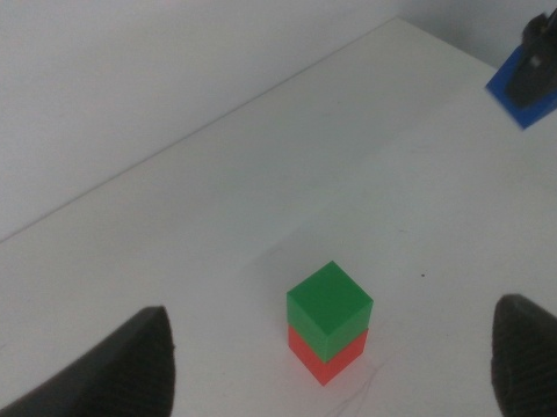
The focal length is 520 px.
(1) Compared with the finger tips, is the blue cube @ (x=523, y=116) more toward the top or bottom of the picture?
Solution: top
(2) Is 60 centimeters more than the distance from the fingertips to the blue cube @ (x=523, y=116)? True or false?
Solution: true
